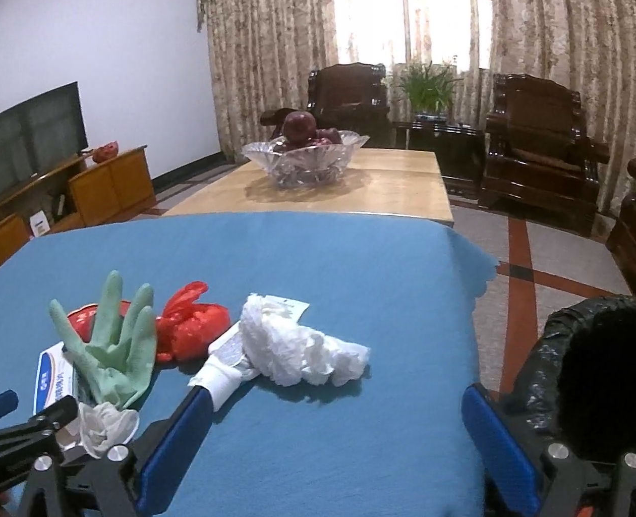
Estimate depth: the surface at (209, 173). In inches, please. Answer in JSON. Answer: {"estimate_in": 133.4}
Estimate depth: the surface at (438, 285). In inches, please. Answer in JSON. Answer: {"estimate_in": 11.6}
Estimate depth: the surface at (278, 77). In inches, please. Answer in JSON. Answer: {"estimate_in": 113.3}
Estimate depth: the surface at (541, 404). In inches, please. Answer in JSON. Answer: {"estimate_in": 5.1}
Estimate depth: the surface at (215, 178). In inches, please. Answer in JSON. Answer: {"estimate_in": 120.8}
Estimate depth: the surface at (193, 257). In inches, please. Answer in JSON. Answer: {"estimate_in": 15.8}
